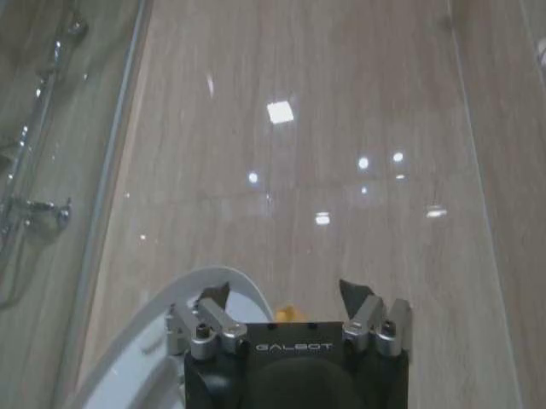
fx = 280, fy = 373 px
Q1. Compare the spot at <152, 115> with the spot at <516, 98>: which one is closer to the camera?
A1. the spot at <516, 98>

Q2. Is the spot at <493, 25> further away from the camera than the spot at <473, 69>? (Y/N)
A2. N

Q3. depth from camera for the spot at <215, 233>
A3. 30.8 inches

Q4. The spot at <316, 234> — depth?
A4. 26.8 inches

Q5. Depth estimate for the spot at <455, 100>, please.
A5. 25.9 inches

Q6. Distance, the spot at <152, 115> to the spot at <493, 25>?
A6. 38.9 inches

